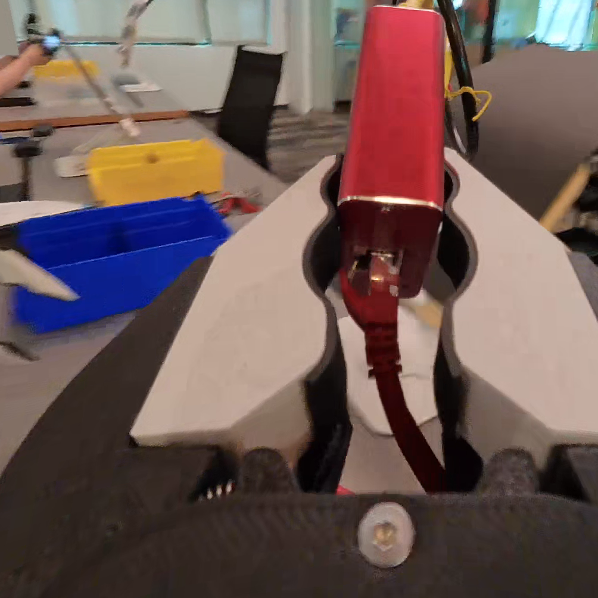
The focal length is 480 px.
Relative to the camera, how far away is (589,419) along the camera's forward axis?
0.063 metres

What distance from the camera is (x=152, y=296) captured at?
2.666 ft

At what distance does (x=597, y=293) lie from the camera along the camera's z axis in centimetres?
7.7

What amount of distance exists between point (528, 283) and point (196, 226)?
94.3 cm

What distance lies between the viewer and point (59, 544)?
0.211ft

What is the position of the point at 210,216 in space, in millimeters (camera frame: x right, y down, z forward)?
(-151, -161, 911)

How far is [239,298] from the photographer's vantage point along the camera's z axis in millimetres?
88

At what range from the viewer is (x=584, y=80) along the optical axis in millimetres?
481

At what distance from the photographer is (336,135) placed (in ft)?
15.182

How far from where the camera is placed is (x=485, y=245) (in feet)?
0.296

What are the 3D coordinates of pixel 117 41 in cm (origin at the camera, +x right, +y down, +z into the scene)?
(-179.8, -263.5, 486.9)

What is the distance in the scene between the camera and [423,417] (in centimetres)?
57.4

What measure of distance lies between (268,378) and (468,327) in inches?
1.26

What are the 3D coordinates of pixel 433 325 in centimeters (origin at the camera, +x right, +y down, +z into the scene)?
(13.6, 2.3, 47.0)
